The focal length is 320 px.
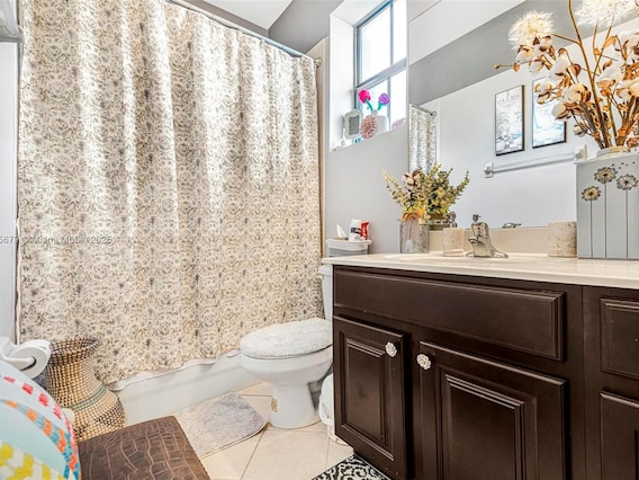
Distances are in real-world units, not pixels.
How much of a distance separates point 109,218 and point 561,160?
1965mm

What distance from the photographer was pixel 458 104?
55.3 inches

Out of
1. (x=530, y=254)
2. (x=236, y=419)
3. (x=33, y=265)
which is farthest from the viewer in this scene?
(x=236, y=419)

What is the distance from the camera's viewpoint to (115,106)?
5.25ft

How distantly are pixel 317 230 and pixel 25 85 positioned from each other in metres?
1.64

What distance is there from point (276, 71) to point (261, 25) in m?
0.96

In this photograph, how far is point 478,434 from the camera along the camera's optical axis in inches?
31.5

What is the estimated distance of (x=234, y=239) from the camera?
1960 mm

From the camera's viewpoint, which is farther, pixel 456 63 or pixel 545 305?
pixel 456 63

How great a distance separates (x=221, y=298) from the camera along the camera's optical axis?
1.90m

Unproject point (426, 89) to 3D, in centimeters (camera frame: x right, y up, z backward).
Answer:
(53, 74, -155)

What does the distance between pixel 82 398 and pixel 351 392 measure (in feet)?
3.78

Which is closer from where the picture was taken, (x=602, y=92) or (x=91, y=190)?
(x=602, y=92)

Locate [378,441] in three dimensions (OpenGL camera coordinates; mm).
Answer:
(204, -690, -1083)

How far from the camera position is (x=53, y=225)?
4.76 feet

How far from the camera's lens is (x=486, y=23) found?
131 centimetres

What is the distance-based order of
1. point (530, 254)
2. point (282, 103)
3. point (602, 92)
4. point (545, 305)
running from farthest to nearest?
point (282, 103), point (530, 254), point (602, 92), point (545, 305)

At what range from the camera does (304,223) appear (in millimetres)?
2224

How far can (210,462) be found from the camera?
1.36 metres

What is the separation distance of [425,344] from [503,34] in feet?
4.13

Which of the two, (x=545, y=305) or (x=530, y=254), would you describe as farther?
(x=530, y=254)

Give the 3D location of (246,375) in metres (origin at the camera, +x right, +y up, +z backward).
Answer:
(-0.46, -0.87, -2.04)

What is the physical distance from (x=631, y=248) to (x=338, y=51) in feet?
6.49
